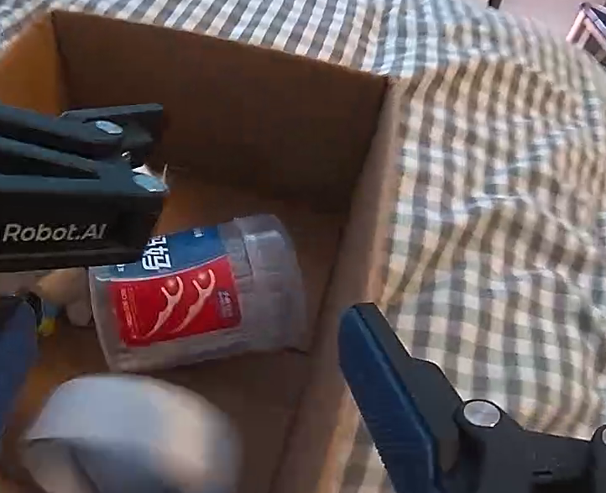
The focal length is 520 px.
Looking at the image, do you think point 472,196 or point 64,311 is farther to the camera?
point 472,196

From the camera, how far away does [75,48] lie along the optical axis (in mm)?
245

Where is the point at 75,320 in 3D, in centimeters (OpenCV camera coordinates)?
(-11.4, 4.0, 24.4)

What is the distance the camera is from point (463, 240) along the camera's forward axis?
324mm

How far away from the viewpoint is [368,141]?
257mm

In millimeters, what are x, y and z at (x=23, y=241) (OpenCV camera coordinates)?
(-53, 0, 90)

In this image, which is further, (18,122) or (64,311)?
(64,311)

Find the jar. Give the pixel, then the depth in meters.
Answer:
(198,294), 0.210 meters

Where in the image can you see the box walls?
(357, 243)

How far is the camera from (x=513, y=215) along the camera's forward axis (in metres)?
0.337

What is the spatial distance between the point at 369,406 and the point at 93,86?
0.788 ft

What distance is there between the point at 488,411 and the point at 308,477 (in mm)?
83

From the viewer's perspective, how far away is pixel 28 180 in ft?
0.286

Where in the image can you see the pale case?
(139, 455)

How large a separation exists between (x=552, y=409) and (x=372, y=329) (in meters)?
0.210

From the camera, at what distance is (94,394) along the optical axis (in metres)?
0.179

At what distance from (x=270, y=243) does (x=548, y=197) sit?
0.788ft

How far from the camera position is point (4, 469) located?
204 mm

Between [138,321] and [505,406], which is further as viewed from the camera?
[505,406]

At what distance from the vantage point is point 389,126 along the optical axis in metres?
0.216
